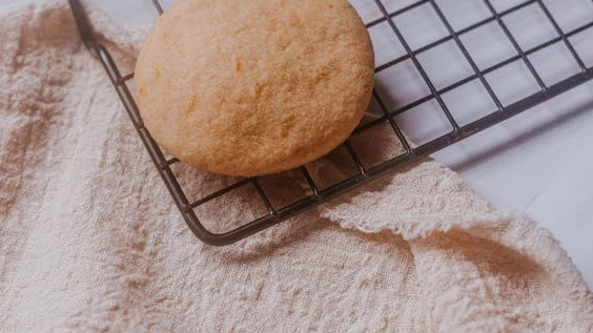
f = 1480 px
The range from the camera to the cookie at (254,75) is 391 mm.
